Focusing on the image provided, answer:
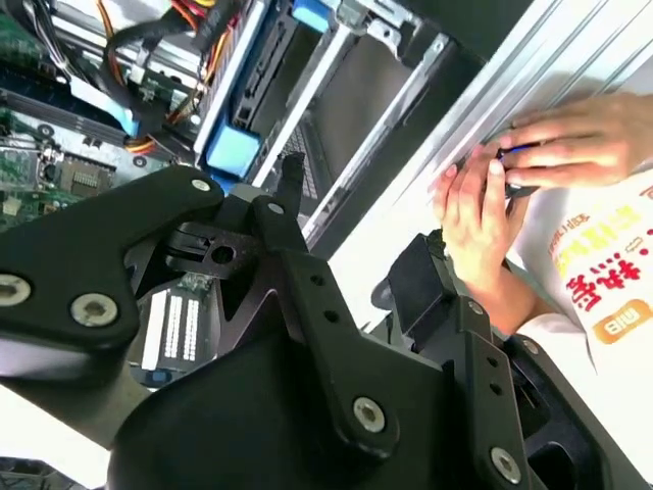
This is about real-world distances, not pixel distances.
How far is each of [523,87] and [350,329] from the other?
16.49 inches

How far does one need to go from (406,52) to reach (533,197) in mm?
578

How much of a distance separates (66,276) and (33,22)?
0.788ft

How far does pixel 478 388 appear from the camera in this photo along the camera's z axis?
0.081 metres

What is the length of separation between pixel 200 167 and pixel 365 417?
20.7 centimetres

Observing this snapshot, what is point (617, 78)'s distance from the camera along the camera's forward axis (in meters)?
0.416

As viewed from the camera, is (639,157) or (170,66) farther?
(639,157)

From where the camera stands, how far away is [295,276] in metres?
0.084

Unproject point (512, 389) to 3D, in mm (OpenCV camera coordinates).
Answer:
(40, 31, 86)

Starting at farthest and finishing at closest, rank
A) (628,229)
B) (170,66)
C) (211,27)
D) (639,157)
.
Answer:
(628,229) → (639,157) → (170,66) → (211,27)

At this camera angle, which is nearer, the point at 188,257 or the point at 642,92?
the point at 188,257

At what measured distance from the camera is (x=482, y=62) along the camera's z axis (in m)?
0.193

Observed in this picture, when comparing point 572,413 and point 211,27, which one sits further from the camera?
point 211,27

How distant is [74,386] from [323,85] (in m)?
0.342

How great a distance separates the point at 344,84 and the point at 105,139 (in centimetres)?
20.8

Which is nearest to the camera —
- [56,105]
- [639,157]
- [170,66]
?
[56,105]

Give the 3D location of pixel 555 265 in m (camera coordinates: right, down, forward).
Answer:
(0.371, 0.037, 0.646)

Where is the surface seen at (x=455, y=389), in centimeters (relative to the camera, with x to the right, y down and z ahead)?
(2.8, 3.1, 8.5)

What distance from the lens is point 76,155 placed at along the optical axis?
356 mm

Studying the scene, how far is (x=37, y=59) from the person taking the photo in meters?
0.299

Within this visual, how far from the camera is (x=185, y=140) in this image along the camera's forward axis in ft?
0.959

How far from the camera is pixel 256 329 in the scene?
0.093 metres

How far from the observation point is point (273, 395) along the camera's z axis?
0.219 feet
